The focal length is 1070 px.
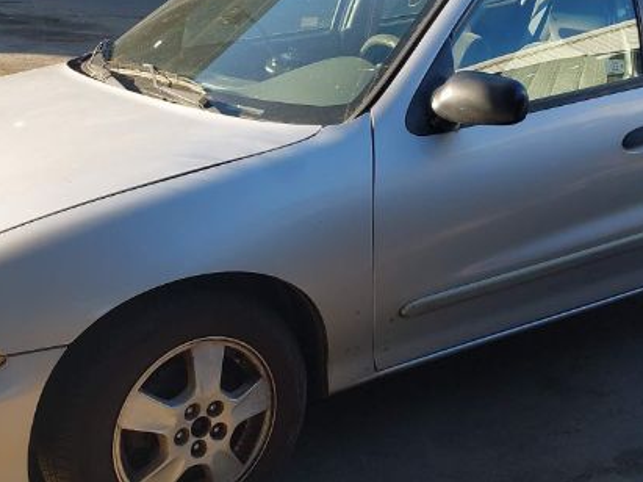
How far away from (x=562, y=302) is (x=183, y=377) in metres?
1.40

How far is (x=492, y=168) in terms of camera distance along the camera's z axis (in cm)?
313

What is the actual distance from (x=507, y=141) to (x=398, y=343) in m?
0.68

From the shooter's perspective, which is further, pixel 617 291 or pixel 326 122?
pixel 617 291

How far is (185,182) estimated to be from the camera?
2.66 meters

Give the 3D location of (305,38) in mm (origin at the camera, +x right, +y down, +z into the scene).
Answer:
(-49, -639, 3394)

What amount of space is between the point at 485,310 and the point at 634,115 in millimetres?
822

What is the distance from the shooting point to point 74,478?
255 centimetres

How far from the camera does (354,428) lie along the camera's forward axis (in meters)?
3.50

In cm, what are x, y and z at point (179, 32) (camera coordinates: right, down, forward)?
(-49, -72, 372)

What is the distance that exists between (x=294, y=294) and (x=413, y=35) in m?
0.86

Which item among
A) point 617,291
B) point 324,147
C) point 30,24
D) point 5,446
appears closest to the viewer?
point 5,446

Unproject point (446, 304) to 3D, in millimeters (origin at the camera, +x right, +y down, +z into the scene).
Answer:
(371, 188, 3174)

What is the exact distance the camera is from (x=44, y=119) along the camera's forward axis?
3.13 metres

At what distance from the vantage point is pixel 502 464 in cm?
329

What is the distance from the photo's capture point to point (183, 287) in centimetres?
264

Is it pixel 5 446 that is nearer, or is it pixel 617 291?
pixel 5 446

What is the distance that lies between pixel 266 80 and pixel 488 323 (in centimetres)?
102

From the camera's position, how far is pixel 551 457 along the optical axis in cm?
332

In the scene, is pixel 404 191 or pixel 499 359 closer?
pixel 404 191

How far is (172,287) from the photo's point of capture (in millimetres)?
2616

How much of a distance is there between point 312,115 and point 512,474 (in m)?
1.24

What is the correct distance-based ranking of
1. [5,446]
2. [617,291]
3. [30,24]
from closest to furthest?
[5,446] < [617,291] < [30,24]
